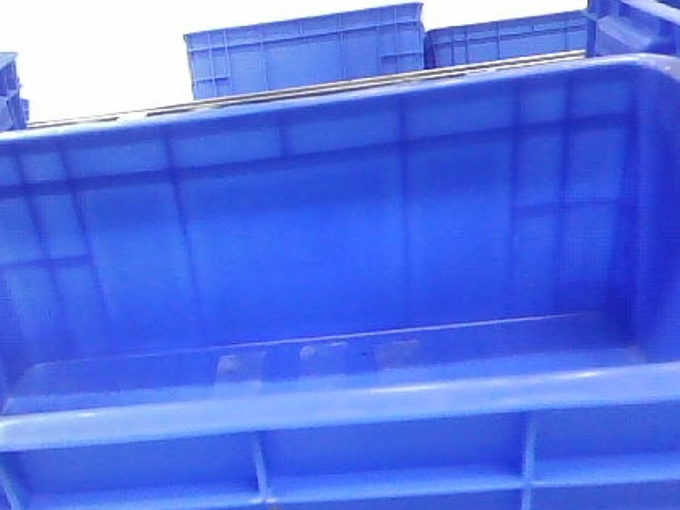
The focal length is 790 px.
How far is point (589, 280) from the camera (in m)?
0.497
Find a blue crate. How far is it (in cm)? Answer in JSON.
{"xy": [372, 43], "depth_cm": 130.1}
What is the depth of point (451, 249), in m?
0.491
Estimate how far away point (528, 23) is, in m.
1.523
